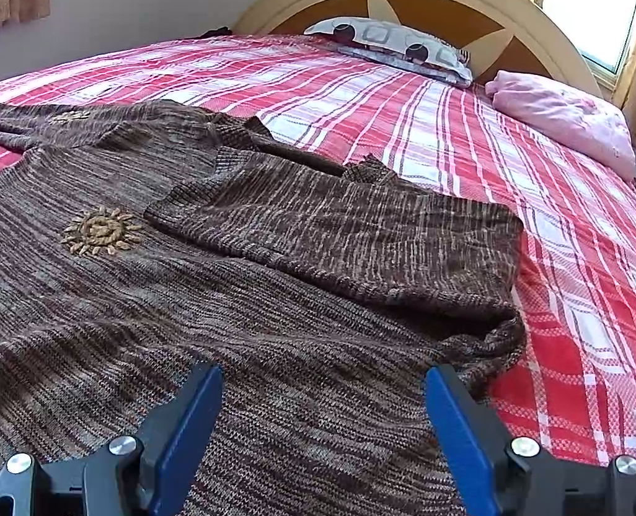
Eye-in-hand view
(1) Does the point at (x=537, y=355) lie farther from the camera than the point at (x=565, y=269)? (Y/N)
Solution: N
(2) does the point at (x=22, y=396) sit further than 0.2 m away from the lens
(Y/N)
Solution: N
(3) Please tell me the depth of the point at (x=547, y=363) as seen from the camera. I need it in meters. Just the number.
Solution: 0.191
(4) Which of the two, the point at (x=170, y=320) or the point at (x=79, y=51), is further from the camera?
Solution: point at (x=79, y=51)
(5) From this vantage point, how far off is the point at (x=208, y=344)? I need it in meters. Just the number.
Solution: 0.157
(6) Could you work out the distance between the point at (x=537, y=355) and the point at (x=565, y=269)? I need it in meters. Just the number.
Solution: 0.160
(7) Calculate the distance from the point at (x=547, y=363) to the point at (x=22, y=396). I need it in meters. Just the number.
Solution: 0.270
